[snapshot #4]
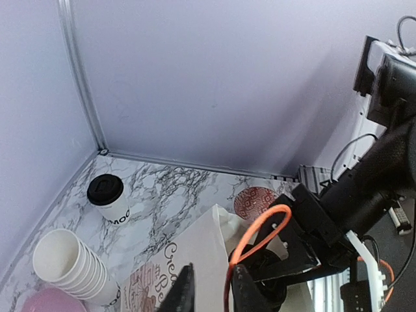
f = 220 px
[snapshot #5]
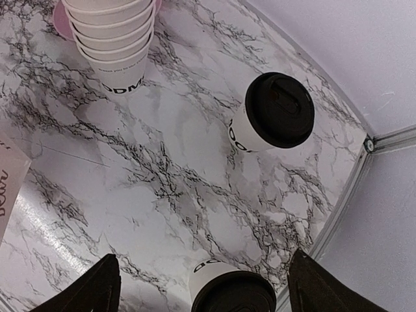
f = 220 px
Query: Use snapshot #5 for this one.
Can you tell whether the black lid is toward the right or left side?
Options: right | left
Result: right
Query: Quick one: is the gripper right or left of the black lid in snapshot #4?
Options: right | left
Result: right
